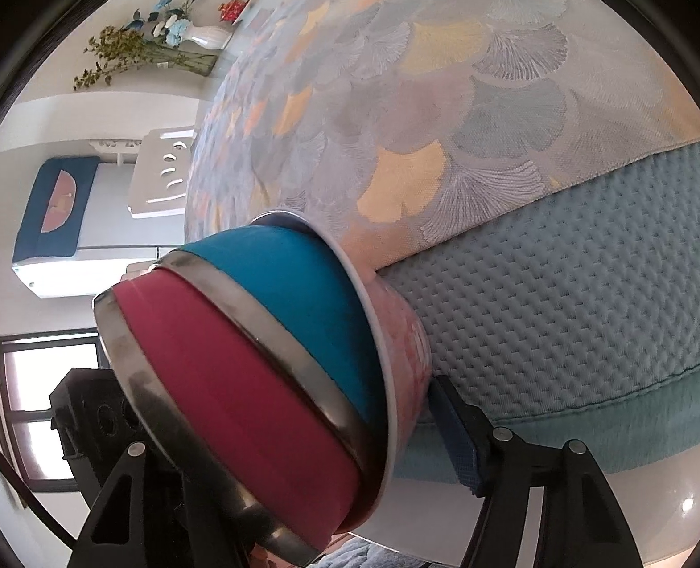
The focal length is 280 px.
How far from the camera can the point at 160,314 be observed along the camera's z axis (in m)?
0.055

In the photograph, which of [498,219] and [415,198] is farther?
[415,198]

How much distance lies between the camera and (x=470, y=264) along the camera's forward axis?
0.103m

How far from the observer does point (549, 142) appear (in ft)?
0.233

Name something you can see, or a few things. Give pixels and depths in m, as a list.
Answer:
- ginkgo-leaf patterned cover [439, 127]: 0.105 m

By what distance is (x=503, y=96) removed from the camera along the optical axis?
8.1cm

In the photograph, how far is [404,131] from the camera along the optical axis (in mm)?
119

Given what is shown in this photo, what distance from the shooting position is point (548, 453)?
0.058 m

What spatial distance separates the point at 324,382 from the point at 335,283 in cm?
3.0

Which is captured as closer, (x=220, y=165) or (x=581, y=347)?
(x=581, y=347)

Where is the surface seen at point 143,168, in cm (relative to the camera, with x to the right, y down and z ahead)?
(-62.2, -37.0, 61.0)

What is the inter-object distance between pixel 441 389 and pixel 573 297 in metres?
0.062

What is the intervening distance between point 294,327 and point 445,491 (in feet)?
0.416

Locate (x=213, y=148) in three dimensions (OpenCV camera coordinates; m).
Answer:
(-0.225, -0.232, 0.381)

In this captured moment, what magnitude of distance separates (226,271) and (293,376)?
0.033 metres

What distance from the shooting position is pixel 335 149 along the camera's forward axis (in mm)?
155

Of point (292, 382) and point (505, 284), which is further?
point (505, 284)

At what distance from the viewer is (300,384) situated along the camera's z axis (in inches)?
2.36
